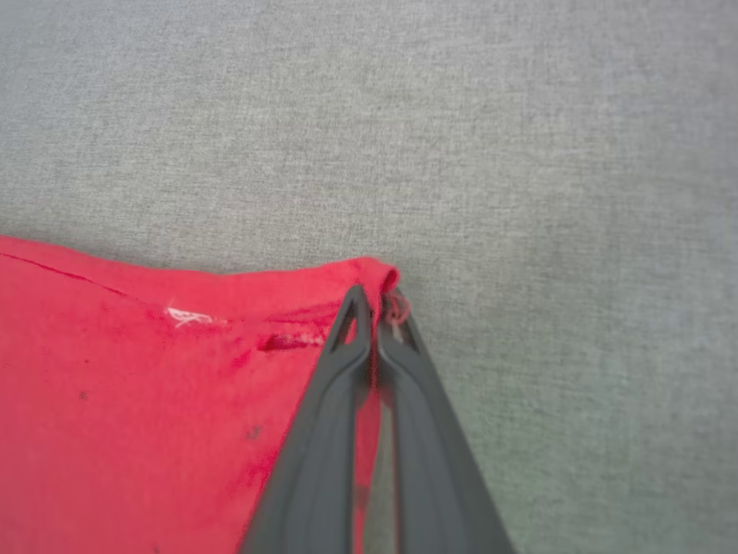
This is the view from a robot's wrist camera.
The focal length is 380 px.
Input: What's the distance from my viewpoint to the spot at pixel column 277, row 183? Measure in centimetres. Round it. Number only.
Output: 15
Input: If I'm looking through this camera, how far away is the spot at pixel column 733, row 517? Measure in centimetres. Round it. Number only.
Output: 10
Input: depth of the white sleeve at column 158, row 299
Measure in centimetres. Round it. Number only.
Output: No white sleeve visible
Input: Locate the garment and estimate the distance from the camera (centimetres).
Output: column 70, row 346, 15 centimeters
